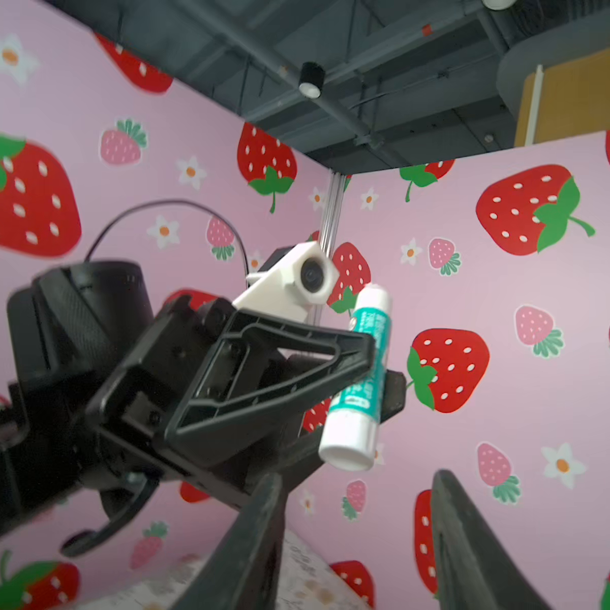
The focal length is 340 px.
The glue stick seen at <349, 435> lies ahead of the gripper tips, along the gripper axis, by 0.8 inches.
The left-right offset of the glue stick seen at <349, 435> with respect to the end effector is 0.1 inches to the left.
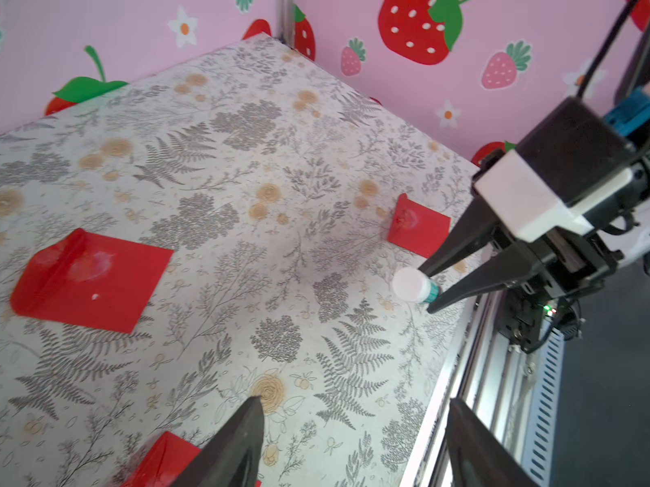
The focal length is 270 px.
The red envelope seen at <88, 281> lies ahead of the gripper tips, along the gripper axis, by 8.4 inches.
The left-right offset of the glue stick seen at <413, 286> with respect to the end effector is 1.3 inches to the right.
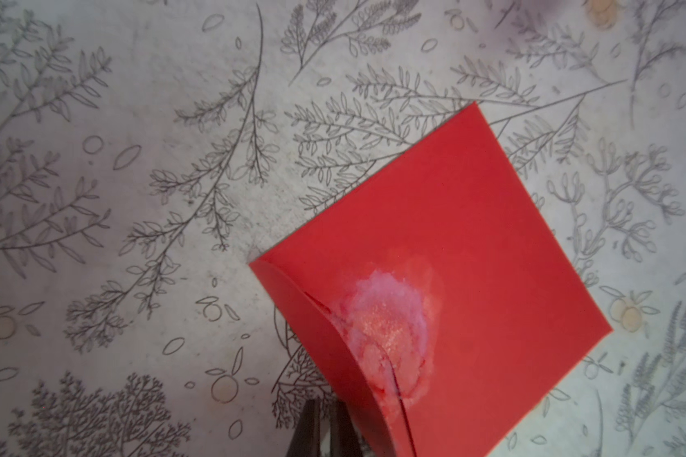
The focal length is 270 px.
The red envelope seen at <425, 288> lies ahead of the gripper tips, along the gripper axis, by 1.0 inches.
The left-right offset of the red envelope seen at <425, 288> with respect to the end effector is 1.4 inches to the right.
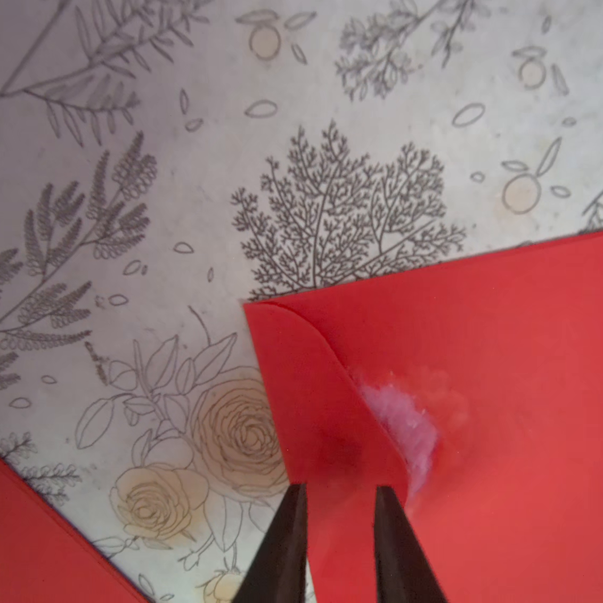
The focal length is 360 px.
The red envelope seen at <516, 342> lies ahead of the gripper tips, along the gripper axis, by 0.7 inches.
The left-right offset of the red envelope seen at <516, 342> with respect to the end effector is 1.8 inches to the right.
